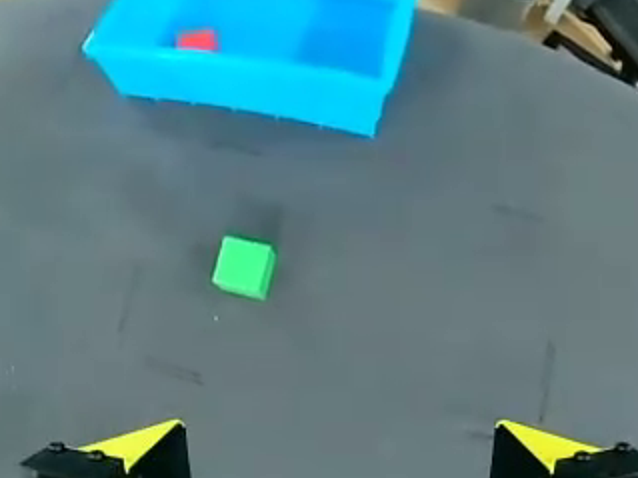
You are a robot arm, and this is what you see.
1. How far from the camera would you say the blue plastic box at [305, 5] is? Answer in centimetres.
31
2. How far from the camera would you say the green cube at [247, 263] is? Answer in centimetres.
24
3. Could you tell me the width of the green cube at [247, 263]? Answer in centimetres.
4
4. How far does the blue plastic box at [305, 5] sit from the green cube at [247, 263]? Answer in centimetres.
24
